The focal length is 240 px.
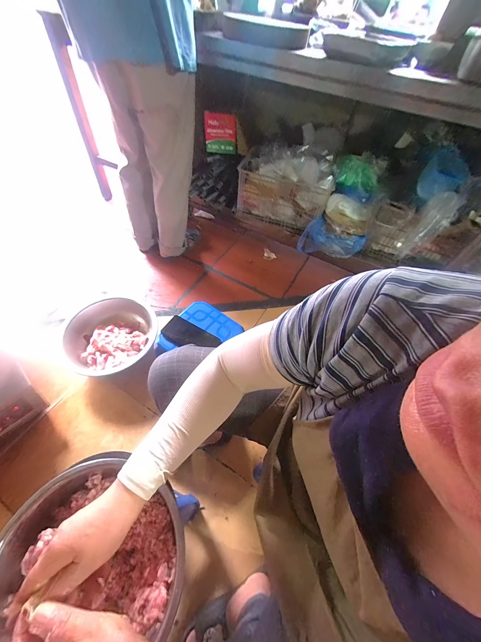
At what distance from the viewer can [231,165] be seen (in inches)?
48.17

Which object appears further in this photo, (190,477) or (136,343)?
(136,343)

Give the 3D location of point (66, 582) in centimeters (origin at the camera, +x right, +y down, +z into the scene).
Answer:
(-18.3, 27.4, 25.6)

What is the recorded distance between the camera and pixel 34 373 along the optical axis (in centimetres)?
88.4

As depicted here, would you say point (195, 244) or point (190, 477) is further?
point (195, 244)

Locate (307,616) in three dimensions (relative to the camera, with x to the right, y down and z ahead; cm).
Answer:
(8.6, 37.7, 31.1)

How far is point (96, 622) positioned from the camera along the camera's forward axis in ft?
0.780

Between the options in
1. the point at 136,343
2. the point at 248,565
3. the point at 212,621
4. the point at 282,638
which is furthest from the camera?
the point at 136,343

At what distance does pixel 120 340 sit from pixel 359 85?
1.173 metres

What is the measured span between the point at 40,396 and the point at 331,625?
916 millimetres

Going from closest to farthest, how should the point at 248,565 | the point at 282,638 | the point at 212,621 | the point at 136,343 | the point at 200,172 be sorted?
the point at 282,638, the point at 212,621, the point at 248,565, the point at 136,343, the point at 200,172

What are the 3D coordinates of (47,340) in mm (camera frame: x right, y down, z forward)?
(-761, 76, 963)

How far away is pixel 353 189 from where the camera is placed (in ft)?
3.657

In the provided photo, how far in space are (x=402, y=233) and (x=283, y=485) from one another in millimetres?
1136

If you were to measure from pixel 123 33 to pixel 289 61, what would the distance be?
1.709ft

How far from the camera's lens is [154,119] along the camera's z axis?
2.578 feet

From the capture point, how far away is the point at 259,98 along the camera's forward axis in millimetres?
1057

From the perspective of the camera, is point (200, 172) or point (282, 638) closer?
point (282, 638)

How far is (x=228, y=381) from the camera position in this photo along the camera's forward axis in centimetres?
37.2

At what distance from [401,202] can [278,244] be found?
57.7 cm

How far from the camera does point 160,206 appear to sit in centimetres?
102.4

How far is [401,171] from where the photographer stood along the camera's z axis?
1.059 meters

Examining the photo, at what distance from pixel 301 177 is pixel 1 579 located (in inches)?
56.32
